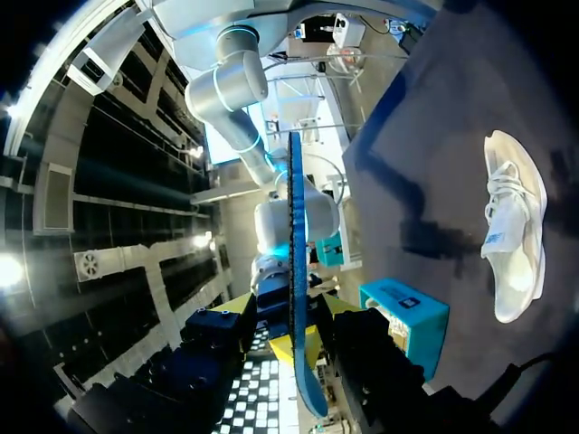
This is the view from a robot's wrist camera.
How far into the scene is the point at (194, 127), counting from the camera (feet)?
20.3
How far into the scene is the point at (172, 165), counting from the camera (feet)?
17.5
How far into the scene is the point at (204, 286), counting from the camera (feet)?
22.3
How far into the scene is the point at (135, 207), counting from the camera (feet)?
12.9
How far into the scene is the point at (365, 100), counting from the camera (feet)?
5.9
